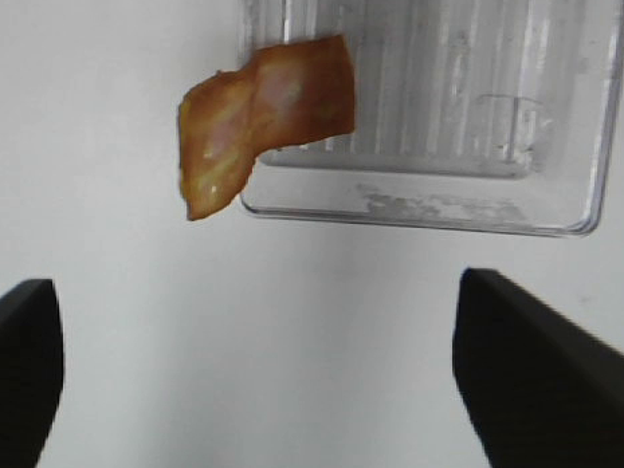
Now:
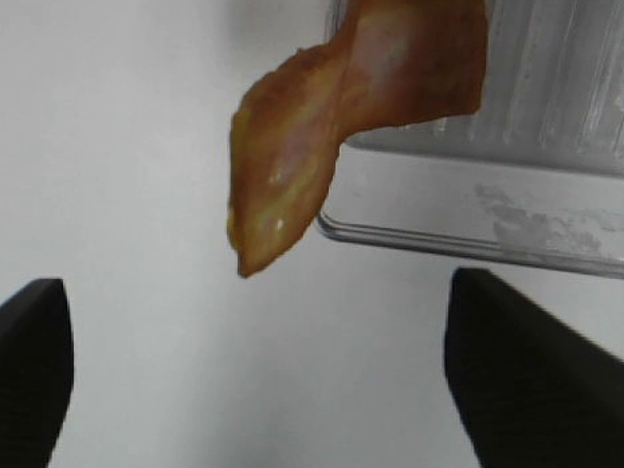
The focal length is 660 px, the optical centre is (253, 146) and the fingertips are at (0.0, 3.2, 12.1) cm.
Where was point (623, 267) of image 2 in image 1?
[454, 223]
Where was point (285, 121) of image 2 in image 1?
[212, 117]
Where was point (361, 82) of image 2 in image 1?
[269, 112]
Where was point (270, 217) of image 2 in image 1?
[207, 182]
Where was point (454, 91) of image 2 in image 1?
[335, 117]
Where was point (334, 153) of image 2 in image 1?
[250, 154]
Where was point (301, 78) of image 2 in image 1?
[221, 89]
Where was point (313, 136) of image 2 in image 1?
[232, 131]
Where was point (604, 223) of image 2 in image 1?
[444, 201]
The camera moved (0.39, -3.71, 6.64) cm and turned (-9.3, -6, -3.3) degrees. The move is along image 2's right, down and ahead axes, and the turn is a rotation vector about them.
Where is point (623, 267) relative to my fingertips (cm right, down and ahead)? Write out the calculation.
In image 1: (454, 223)
Lens distortion: small
With the camera's turn undone = (454, 223) rotated by (9.3, 6, 3.3) degrees = (529, 130)
Disparity in y = 130 - 267 = -137 px
Pixels from centre = 130 - 146 = -16 px
Depth = (focal length * move down - pixels from centre * move ahead) / disparity = (660 * (-3.71) - (-16) * 6.64) / (-137) = (-2448.6 - (-106.24)) / (-137) = -2342.36 / (-137) = 17.1 cm
Right of the camera ≈ 9.4 cm
Down from the camera ≈ 3.1 cm
Offset = (right, down, depth) - fingertips = (9.4, 3.1, 17.1) - (0.0, 3.2, 12.1) = (9.4, -0.1, 5.0) cm
If I closed now, would that point be between the fingertips? no
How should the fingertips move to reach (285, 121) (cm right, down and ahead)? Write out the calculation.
In image 1: (212, 117)
Lens distortion: small
With the camera's turn undone = (212, 117) rotated by (9.3, 6, 3.3) degrees = (286, 8)
Disparity in y = 8 - 121 = -113 px
Pixels from centre = 8 - 146 = -138 px
Depth = (focal length * move down - pixels from centre * move ahead) / disparity = (660 * (-3.71) - (-138) * 6.64) / (-113) = (-2448.6 - (-916.32)) / (-113) = -1532.28 / (-113) = 13.6 cm
Right of the camera = (x - centre x) * depth / focal length = (285 - 253) * 13.6 / 660 = 0.7 cm
Down from the camera = (y - centre y) * depth / focal length = (121 - 146) * 13.6 / 660 = -0.5 cm
Offset = (right, down, depth) - fingertips = (0.7, -0.5, 13.6) - (0.0, 3.2, 12.1) = (0.7, -3.7, 1.5) cm
If I closed now, would that point be between the fingertips? no
